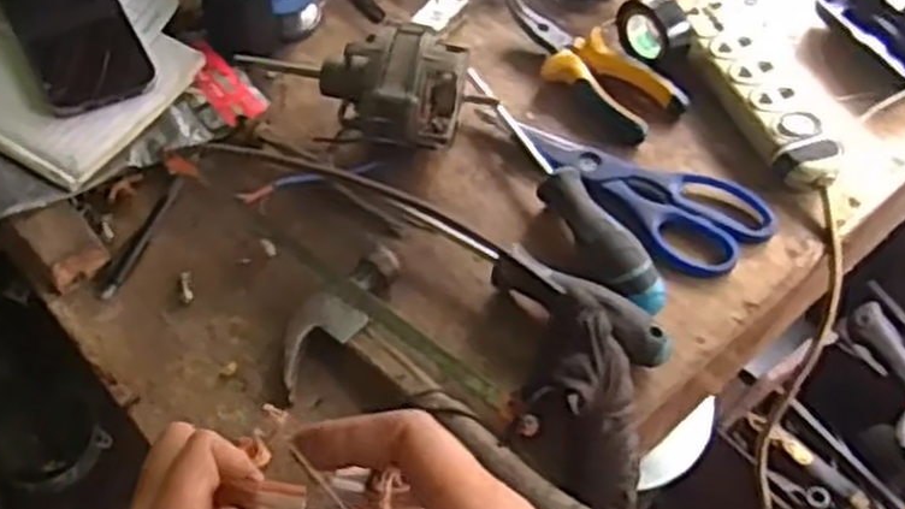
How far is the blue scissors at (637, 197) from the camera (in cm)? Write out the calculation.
Opposite edges: (512, 138), (776, 220)
Actual span across the line of sight ≈ 19.0 cm
Span in the image = √((776 − 512)² + (220 − 138)²) = 276 px
Focal length ≈ 940 px
Distance = focal length × actual span ÷ span in the image = 940 × 19.0 ÷ 276 = 64.7 cm
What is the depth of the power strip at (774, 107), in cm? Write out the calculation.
Opposite edges: (697, 8), (829, 186)
Actual span across the line of sight ≈ 15.7 cm
Span in the image = √((829 − 697)² + (186 − 8)²) = 222 px
Distance = focal length × actual span ÷ span in the image = 940 × 15.7 ÷ 222 = 66.5 cm
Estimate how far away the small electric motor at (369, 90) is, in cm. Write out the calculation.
Opposite edges: (235, 59), (488, 97)
Actual span across the line of sight ≈ 18.3 cm
Span in the image = √((488 − 235)² + (97 − 59)²) = 256 px
Distance = focal length × actual span ÷ span in the image = 940 × 18.3 ÷ 256 = 67.2 cm
